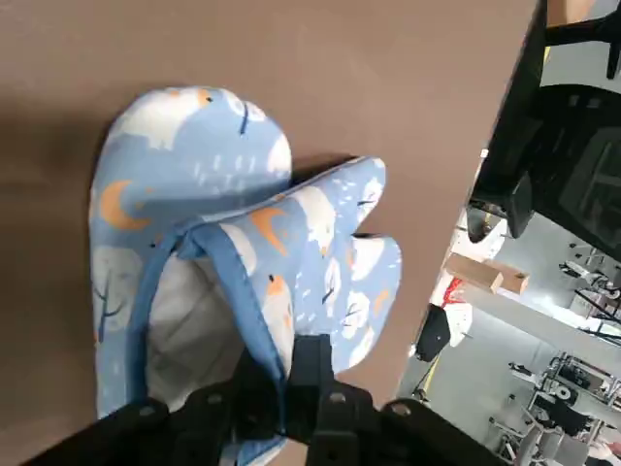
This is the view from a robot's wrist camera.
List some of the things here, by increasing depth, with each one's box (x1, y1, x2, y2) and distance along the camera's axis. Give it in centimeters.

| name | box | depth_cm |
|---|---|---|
| black office chair | [470, 2, 621, 256] | 112.0 |
| black bag | [416, 303, 450, 362] | 181.0 |

